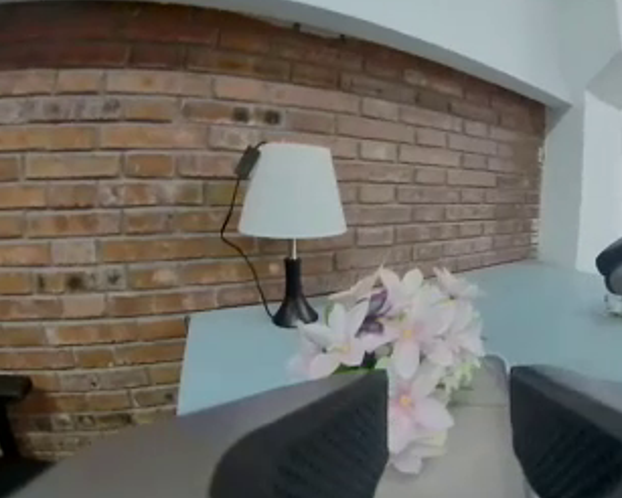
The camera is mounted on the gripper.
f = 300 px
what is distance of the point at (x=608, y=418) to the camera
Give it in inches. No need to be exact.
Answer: around 2 in
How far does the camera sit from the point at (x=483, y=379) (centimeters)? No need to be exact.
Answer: around 38 cm
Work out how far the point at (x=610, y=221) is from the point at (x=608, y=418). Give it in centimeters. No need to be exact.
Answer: around 143 cm
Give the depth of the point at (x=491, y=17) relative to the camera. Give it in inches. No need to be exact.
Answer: around 25 in
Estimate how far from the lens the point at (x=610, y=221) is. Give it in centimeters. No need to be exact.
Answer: around 87 cm
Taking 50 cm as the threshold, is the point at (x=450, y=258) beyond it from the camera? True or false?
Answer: true
